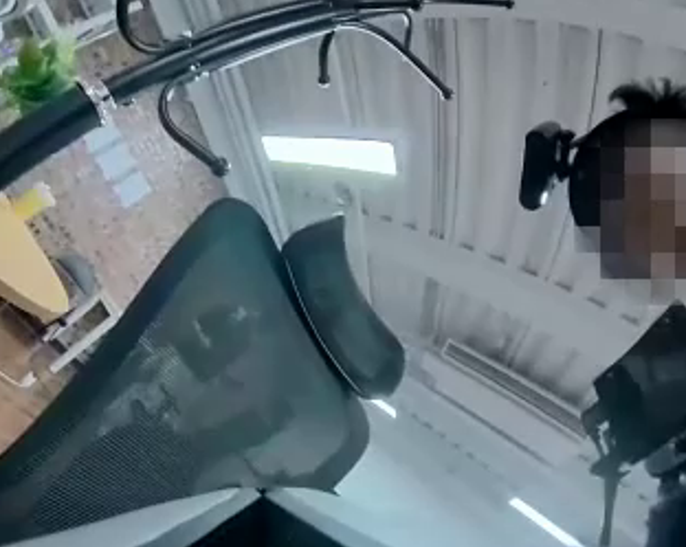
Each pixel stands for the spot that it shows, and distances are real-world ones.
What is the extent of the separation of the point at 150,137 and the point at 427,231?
96.69 inches

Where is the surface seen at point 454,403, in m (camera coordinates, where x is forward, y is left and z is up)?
(3.183, -1.137, -1.243)

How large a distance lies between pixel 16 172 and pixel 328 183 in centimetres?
283.5

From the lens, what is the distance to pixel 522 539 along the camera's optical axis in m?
2.895

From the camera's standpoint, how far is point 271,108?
111.22 inches

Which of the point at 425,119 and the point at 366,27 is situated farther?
the point at 425,119

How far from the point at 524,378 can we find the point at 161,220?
3.370 metres

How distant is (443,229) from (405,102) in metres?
0.963

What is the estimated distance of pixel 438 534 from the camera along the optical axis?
122.99 inches

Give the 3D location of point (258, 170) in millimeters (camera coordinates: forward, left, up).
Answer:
(3000, 754, 983)

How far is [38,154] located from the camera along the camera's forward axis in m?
0.216

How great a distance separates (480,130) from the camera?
200.0 centimetres

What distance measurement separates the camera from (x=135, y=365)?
27.6 cm

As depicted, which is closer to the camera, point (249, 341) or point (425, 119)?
point (249, 341)

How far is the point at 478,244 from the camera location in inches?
97.64

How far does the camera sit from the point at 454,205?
2440 millimetres

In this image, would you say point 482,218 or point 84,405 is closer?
point 84,405
